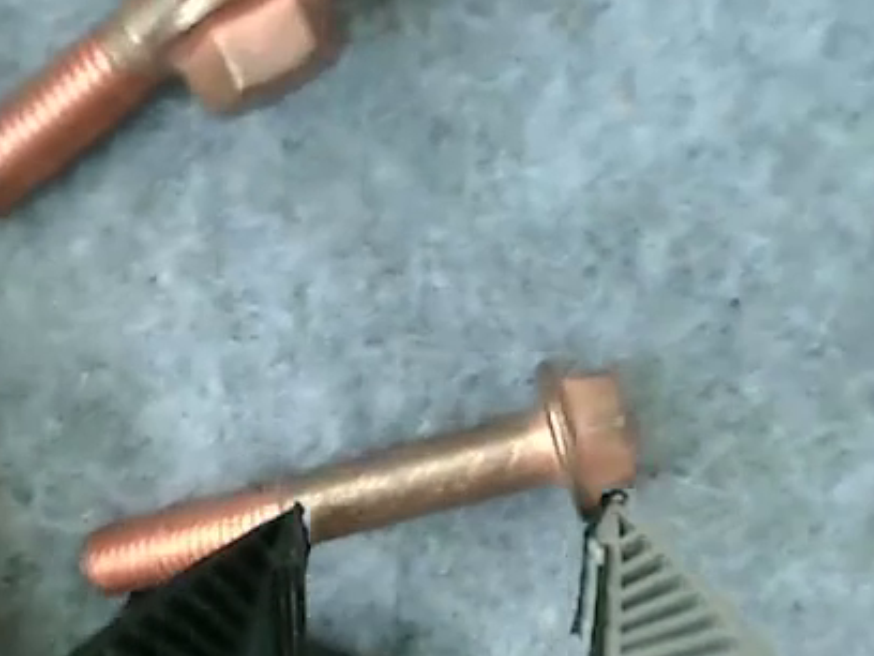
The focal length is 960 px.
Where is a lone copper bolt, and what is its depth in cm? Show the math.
Location: (363, 483)
Opposite edges: (151, 512), (633, 424)
Apparent size = √((633 − 151)² + (512 − 424)²) = 490 px
Actual size ≈ 6.6 cm
Distance = focal length × actual size / apparent size = 960 × 6.6 / 490 = 12.9 cm
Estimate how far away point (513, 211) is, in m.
0.120
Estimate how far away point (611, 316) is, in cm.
12.6
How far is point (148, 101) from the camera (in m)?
0.114
